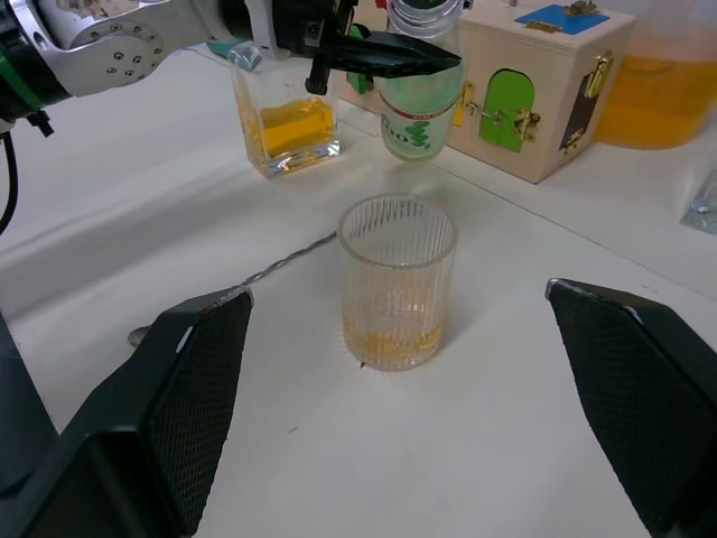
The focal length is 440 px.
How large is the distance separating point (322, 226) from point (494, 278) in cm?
15.2

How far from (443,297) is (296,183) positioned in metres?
0.242

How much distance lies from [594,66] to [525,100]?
6.3 centimetres

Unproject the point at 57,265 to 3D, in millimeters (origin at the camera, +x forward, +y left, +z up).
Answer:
(352, 243, -1)

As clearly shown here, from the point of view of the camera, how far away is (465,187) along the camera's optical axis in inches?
17.00

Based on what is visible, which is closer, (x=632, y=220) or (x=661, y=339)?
(x=661, y=339)

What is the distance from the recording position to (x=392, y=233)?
274 millimetres

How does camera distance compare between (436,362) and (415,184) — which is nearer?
(436,362)

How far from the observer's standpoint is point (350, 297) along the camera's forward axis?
0.844ft

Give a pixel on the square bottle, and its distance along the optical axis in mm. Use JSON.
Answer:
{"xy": [286, 133], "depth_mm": 432}

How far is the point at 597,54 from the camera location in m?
0.379

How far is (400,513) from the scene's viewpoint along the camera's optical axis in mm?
220

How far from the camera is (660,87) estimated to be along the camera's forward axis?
17.35 inches

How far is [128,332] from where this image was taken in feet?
0.996

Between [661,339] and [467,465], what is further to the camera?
[467,465]

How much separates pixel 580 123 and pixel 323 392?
36.6 centimetres

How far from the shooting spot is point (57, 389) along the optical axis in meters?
0.270

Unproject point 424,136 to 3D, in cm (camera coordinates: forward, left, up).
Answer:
(36.5, -5.4, 10.6)

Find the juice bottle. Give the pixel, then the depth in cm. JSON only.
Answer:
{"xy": [417, 118], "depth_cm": 34.3}
